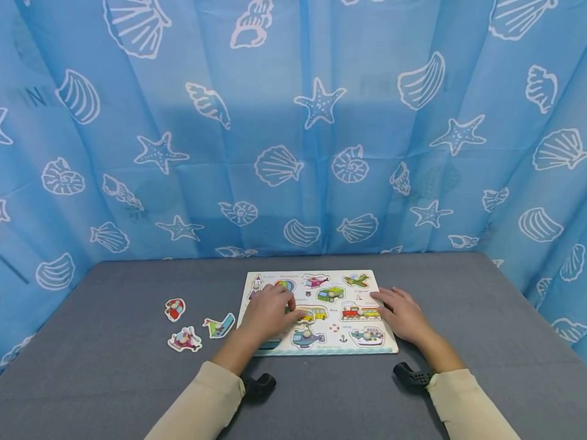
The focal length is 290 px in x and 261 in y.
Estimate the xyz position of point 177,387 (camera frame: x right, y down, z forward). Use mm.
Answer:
(-190, 306, 486)

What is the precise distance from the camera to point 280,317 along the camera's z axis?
515 mm

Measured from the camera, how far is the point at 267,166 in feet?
1.926

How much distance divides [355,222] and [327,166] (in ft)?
0.543

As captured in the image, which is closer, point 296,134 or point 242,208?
point 296,134

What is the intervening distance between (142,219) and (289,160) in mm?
387

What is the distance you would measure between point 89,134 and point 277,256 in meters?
0.494

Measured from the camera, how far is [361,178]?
1.960 ft

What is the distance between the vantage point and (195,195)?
0.646 m

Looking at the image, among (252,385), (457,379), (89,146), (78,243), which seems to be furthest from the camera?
(78,243)

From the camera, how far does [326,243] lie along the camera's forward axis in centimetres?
73.0

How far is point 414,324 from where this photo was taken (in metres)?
0.492

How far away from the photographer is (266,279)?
0.683 m

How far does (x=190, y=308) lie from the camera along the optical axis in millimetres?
622

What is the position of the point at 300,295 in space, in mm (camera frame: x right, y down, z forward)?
(16, 184, 635)

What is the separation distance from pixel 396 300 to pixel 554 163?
1.531 feet

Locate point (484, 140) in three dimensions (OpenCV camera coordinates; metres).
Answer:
(0.378, -0.176, 0.562)

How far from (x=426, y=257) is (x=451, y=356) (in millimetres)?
340

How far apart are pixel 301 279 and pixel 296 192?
0.742 ft

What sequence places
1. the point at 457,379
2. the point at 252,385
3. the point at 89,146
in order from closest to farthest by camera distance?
the point at 457,379 → the point at 252,385 → the point at 89,146

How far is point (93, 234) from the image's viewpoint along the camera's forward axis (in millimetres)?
727

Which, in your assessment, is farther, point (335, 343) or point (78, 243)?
point (78, 243)

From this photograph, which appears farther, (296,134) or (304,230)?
(304,230)
